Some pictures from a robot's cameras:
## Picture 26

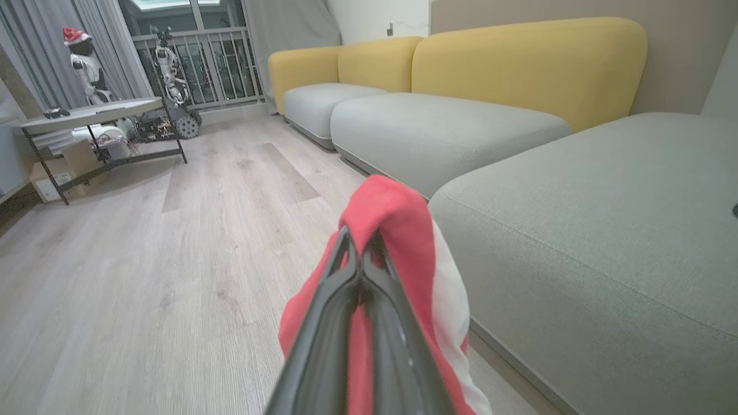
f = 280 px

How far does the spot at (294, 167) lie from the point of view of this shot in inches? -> 70.9
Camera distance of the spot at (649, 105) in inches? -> 40.6
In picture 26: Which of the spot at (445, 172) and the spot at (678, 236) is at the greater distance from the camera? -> spot at (445, 172)
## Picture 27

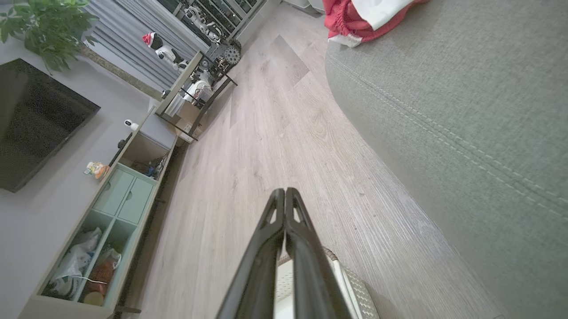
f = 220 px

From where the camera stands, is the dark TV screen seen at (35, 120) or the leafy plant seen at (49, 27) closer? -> dark TV screen
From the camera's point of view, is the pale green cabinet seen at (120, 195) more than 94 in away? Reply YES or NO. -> NO
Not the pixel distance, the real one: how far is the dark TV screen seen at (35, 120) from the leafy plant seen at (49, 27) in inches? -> 48.2
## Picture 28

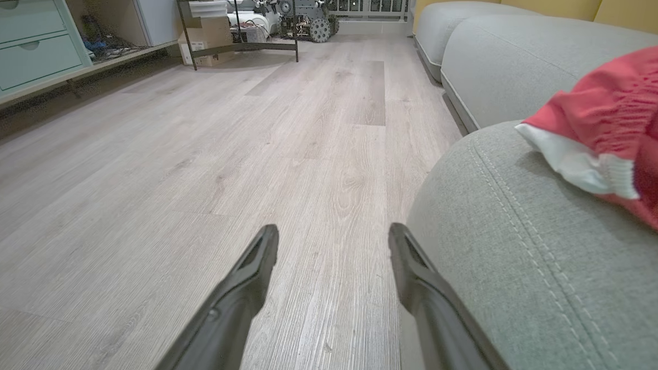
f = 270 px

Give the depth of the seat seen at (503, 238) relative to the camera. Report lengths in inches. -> 7.0
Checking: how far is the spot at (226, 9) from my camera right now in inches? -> 81.0
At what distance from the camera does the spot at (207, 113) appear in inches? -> 50.0
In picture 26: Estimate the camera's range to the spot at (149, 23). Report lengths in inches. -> 116.0
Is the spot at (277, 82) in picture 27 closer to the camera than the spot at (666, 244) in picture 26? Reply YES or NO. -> NO
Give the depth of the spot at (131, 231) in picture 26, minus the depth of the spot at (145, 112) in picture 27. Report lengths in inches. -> -58.3
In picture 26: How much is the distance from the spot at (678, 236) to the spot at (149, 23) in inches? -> 168.1
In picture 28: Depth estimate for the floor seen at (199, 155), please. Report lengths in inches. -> 37.8
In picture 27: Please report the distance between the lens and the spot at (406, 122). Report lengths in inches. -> 8.7
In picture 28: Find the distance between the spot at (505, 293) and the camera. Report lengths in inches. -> 6.0
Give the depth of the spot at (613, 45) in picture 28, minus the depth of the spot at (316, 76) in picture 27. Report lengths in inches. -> -23.1
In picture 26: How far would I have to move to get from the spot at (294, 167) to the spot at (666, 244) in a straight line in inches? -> 66.9
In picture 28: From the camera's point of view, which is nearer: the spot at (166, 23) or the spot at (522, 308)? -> spot at (522, 308)
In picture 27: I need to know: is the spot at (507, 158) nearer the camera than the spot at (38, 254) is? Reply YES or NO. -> YES
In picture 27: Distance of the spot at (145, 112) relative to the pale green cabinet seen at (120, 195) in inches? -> 61.1
